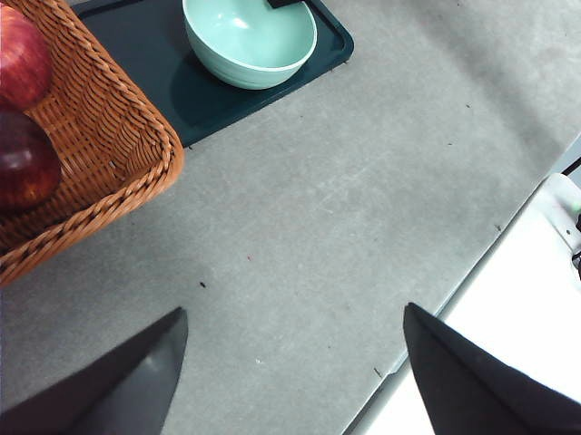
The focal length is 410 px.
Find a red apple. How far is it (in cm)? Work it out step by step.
Pixel: (29, 159)
Endpoints: (30, 119), (30, 207)
Size in pixels = 207 - 119 = 88 px
True size: about 5.7 cm
Depth = focal length * true size / size in pixels = 410 * 5.7 / 88 = 26.6 cm
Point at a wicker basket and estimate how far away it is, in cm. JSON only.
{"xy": [120, 151], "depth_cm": 31.3}
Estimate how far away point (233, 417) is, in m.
0.291
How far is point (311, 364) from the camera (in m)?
0.324
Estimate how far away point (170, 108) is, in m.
0.363
